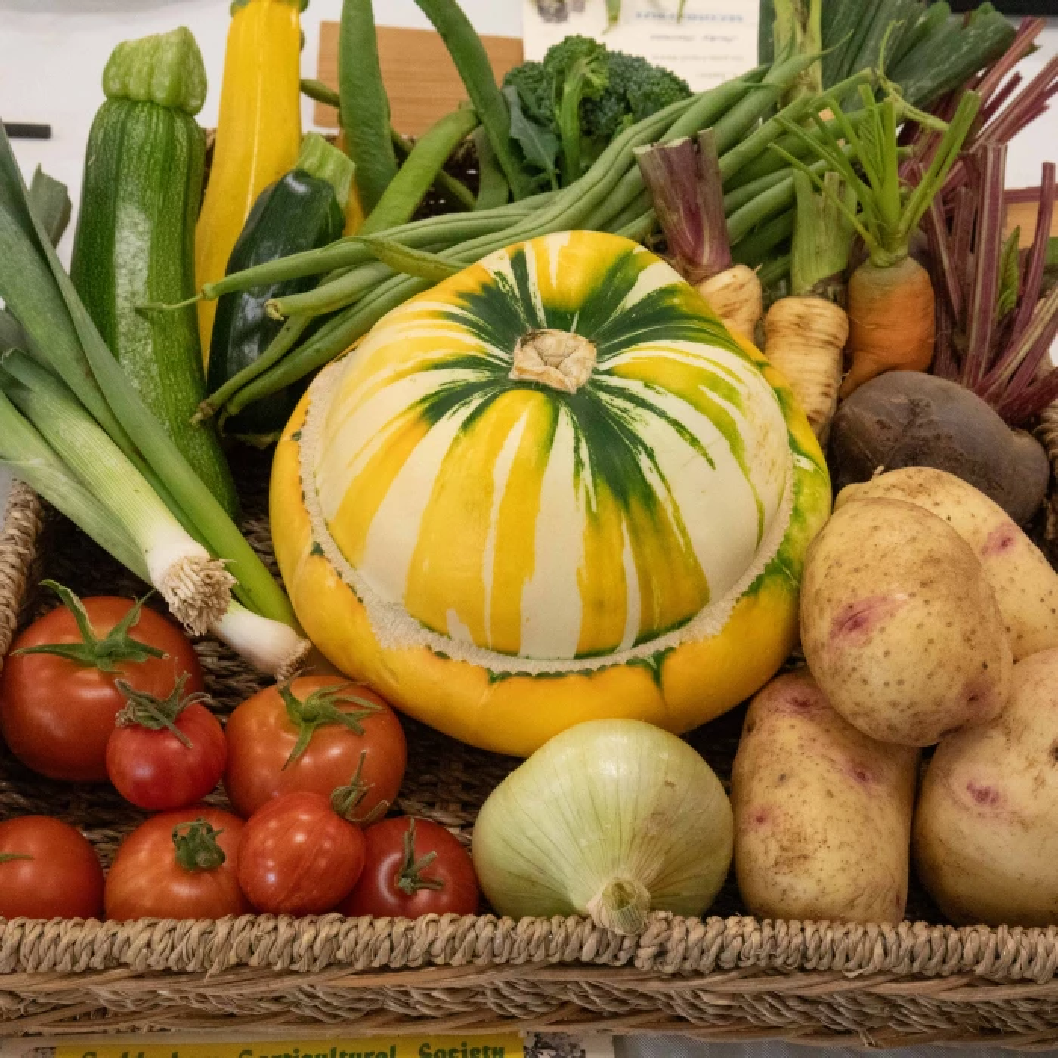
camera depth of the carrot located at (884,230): 29.3 inches.
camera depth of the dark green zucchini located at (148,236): 29.8 inches.
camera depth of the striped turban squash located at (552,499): 24.6 inches.
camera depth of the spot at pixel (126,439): 27.8 inches.
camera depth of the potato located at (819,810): 24.2 inches.
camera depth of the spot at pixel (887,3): 33.2 inches.
